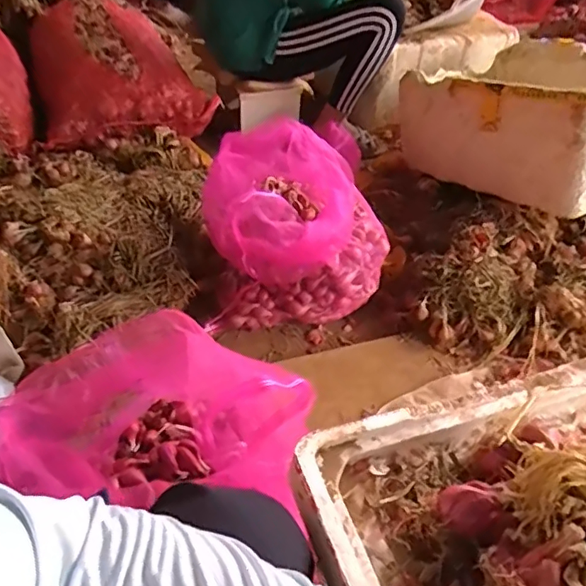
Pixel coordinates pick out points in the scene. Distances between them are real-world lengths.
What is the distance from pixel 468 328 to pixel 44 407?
2.594ft

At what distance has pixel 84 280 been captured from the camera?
102.0cm

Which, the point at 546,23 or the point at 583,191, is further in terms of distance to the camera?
the point at 546,23

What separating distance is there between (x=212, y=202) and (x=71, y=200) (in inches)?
10.96

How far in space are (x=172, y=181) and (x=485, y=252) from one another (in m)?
0.74

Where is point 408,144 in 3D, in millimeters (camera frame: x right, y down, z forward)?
(333, -429, 1558)

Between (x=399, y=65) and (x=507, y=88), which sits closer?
(x=507, y=88)

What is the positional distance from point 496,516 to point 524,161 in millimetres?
1065

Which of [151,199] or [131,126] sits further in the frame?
[131,126]

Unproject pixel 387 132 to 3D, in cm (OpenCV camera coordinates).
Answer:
(29.8, -50.6, 170.8)

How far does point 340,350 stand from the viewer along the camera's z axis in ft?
3.56

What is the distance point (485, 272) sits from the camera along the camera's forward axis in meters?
1.08

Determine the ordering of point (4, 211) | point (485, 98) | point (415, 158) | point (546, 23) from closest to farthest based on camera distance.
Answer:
point (4, 211) → point (485, 98) → point (415, 158) → point (546, 23)

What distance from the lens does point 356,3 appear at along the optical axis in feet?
4.51

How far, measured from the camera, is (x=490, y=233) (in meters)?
1.26

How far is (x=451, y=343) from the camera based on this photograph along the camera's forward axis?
3.595 feet

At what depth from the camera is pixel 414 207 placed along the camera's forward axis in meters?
1.52

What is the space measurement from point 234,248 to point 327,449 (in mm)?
599

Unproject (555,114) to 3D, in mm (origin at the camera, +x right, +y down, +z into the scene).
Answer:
(551, -375, 1135)

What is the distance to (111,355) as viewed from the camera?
27.83 inches

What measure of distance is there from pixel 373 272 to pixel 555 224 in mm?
524

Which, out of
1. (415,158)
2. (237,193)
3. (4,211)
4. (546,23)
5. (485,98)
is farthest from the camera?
(546,23)

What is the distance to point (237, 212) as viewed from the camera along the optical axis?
0.97 m
